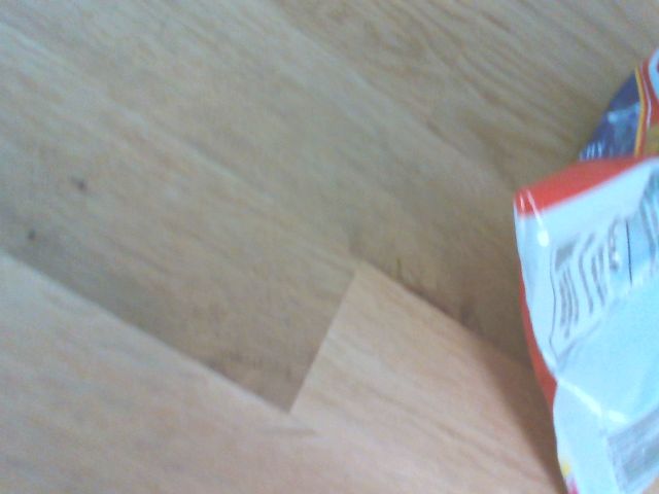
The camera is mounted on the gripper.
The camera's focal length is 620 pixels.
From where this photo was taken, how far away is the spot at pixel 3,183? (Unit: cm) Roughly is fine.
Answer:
Maybe 17 cm.
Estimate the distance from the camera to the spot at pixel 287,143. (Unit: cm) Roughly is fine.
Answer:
Around 20 cm.
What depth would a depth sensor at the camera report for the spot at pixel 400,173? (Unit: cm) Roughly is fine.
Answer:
It's 21 cm away.
